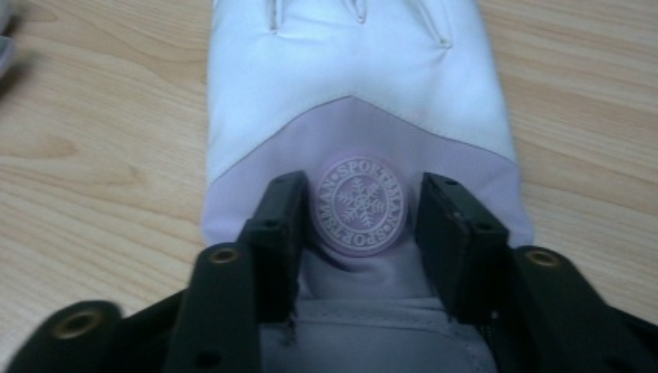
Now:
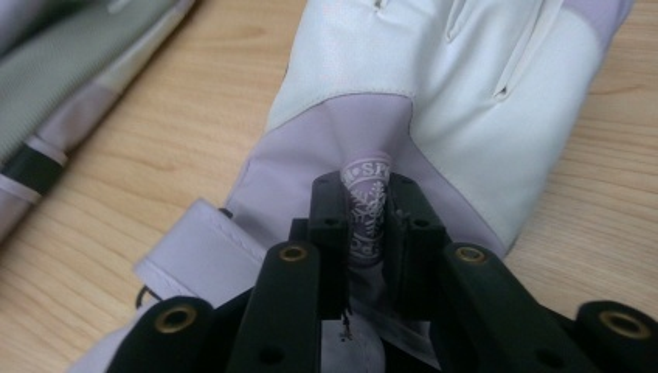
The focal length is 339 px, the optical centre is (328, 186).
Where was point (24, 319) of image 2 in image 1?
out of view
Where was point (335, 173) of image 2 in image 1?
moved
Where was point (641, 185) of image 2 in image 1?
out of view
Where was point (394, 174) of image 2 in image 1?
moved
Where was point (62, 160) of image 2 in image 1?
out of view
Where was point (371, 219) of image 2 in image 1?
moved
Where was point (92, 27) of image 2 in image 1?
out of view
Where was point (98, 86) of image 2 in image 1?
out of view
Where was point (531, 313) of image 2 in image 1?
on the gripper
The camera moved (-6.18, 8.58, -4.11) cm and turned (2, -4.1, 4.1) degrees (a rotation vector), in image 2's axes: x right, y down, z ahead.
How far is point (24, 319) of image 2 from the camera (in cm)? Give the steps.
Same point in image 1: out of view, so can't triangulate
Depth: about 13.7 cm
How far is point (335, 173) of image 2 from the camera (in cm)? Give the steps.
Same point in image 1: it moved, so can't triangulate
Depth: about 10.1 cm
